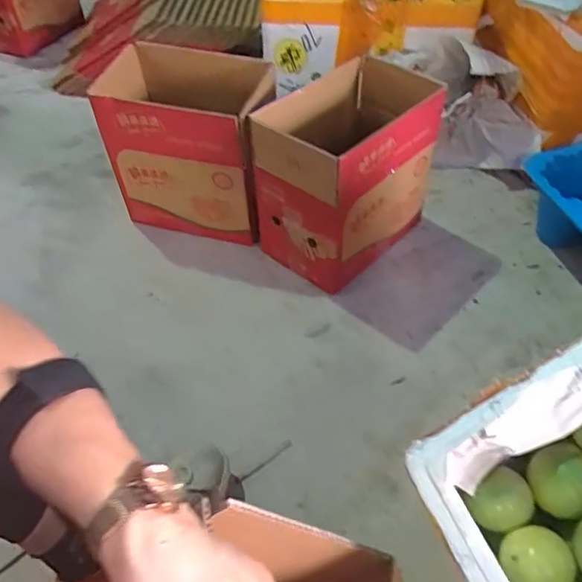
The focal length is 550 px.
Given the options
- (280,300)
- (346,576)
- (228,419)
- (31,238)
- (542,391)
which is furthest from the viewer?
(31,238)

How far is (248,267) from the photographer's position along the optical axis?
1.046m

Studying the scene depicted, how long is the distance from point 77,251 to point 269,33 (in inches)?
22.55

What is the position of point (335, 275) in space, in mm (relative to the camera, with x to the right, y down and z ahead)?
(75, -26, 930)

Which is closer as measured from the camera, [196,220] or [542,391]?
[542,391]

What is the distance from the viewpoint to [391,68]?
0.965 meters

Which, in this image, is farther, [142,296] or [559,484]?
[142,296]

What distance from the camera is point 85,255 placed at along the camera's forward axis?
1.021 metres

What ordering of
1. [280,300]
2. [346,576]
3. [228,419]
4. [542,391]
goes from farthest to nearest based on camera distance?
[280,300] > [228,419] > [346,576] > [542,391]

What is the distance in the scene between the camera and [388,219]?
94.3 centimetres

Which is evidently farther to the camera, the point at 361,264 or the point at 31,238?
the point at 31,238

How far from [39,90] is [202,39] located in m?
0.478

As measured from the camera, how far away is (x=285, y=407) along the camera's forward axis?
0.835m

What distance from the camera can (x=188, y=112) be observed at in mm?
813

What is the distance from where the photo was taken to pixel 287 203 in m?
0.858

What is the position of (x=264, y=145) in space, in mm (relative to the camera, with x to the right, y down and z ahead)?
(-37, -206, 782)

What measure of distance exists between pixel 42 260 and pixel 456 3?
0.977 m

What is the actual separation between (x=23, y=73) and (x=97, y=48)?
7.87 inches

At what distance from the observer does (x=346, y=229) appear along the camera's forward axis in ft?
2.763

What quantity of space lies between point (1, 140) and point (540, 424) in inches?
47.68

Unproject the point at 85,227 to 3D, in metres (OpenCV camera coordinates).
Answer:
(-0.378, -0.117, 1.017)

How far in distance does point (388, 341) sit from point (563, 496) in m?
0.417

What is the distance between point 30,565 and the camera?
650 millimetres
